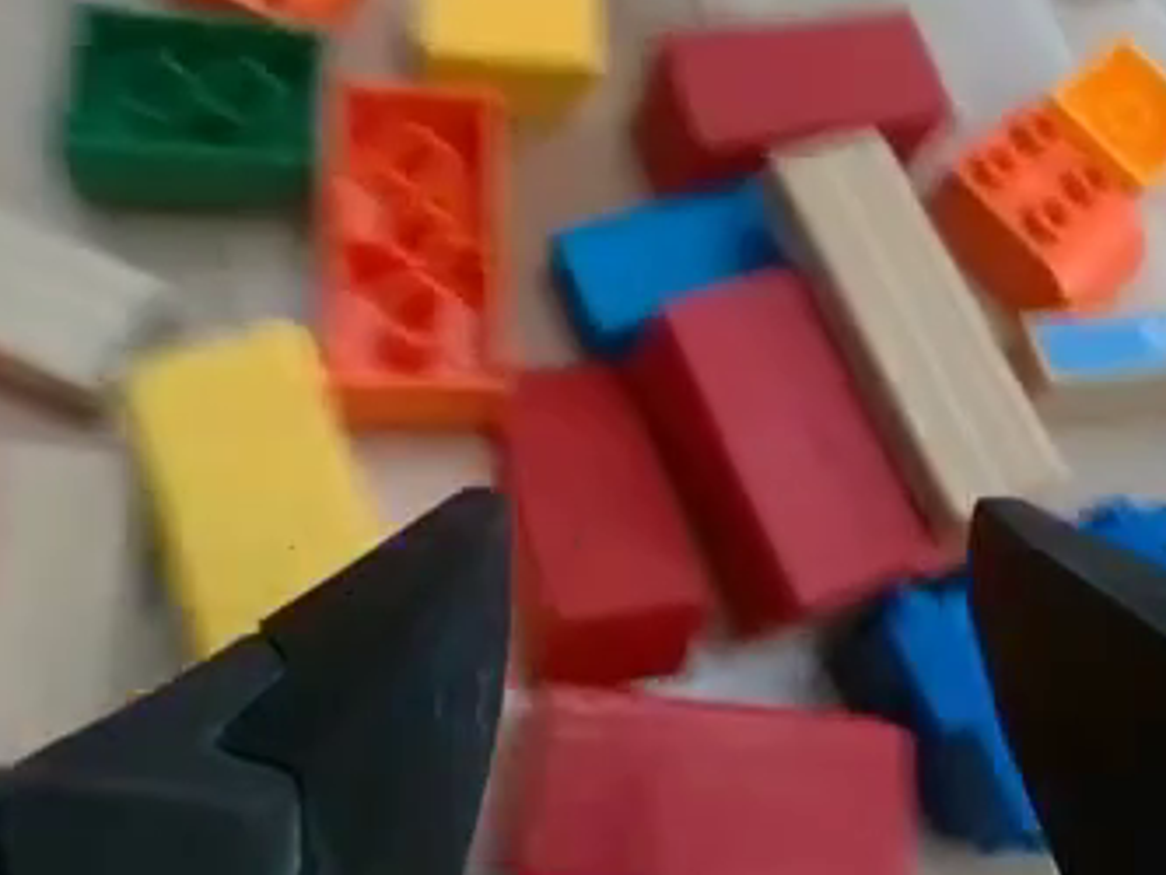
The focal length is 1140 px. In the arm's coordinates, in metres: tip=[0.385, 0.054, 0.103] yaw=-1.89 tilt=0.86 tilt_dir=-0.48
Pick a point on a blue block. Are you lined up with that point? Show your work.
Blue block: pixel (674, 246)
Where the gripper would land if lowered straight down: (623, 695)
Gap right in the picture ≈ 0.011 m
Gap up in the picture ≈ 0.091 m
Picture right, in the arm's axes = (cos(yaw), sin(yaw)) = (cos(-1.89), sin(-1.89)) = (-0.314, -0.949)
Picture up, in the arm's axes = (-sin(yaw), cos(yaw)) = (0.949, -0.314)
Move = gap right × picture right + gap up × picture up = 0.011 × (-0.314, -0.949) + 0.091 × (0.949, -0.314) = (0.083, -0.039) m
New position = tip + move = (0.385, 0.054) + (0.083, -0.039) = (0.468, 0.015) m
Distance to move = √(0.083² + (-0.039)²) = 0.092 m
Lined up (within 0.02 m)? 0.092 ≥ 0.02, so no
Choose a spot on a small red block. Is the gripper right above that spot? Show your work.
Small red block: pixel (744, 386)
Where the gripper would land if lowered straight down: (623, 695)
Gap right in the picture ≈ 0.020 m
Gap up in the picture ≈ 0.054 m
Picture right, in the arm's axes = (cos(yaw), sin(yaw)) = (cos(-1.89), sin(-1.89)) = (-0.314, -0.949)
Picture up, in the arm's axes = (-sin(yaw), cos(yaw)) = (0.949, -0.314)
Move = gap right × picture right + gap up × picture up = 0.020 × (-0.314, -0.949) + 0.054 × (0.949, -0.314) = (0.045, -0.036) m
New position = tip + move = (0.385, 0.054) + (0.045, -0.036) = (0.430, 0.018) m
Distance to move = √(0.045² + (-0.036)²) = 0.058 m
Lined up (within 0.02 m)? 0.058 ≥ 0.02, so no
